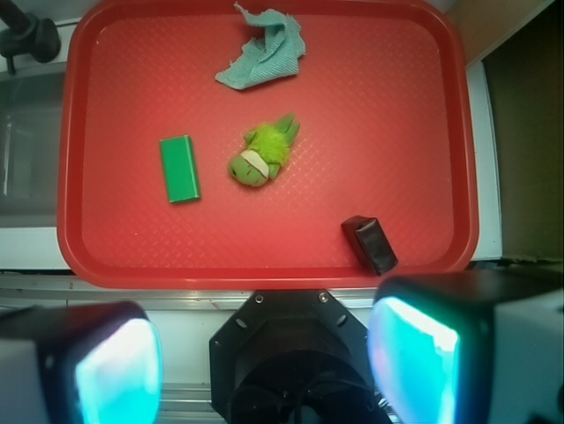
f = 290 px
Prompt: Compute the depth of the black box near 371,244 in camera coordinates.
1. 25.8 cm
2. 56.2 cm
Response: 1

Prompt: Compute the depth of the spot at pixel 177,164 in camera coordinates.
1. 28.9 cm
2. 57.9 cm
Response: 1

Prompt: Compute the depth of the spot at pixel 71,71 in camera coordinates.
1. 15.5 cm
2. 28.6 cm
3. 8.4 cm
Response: 2

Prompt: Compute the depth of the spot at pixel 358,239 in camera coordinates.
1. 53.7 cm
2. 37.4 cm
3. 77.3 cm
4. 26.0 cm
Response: 4

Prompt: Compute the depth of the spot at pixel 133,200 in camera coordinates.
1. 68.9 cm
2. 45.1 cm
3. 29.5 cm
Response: 3

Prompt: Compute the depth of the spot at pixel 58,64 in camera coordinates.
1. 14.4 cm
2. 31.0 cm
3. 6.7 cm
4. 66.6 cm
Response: 2

